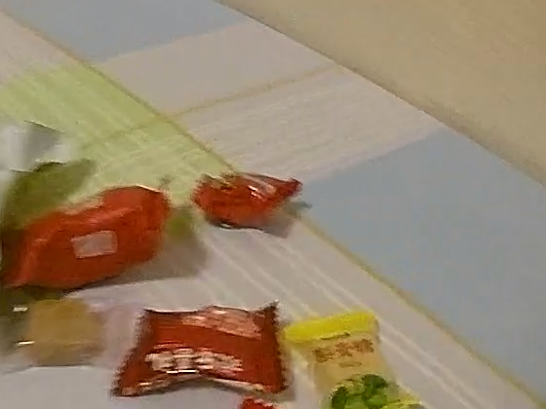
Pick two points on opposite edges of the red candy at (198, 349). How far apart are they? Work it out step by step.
Real size ≈ 4.9 cm
Endpoints: (130, 351), (280, 348)
Size in the image = √((280 - 130)² + (351 - 348)²) = 150 px
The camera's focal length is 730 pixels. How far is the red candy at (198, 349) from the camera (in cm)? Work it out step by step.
Distance = focal length · real size / size in the image = 730 · 4.9 / 150 = 23.8 cm
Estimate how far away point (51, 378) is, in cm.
23.5
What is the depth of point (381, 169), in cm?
33.5
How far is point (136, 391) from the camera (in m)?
0.231
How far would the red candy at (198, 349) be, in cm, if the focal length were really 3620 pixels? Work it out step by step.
Distance = focal length · real size / size in the image = 3620 · 4.9 / 150 = 118.3 cm
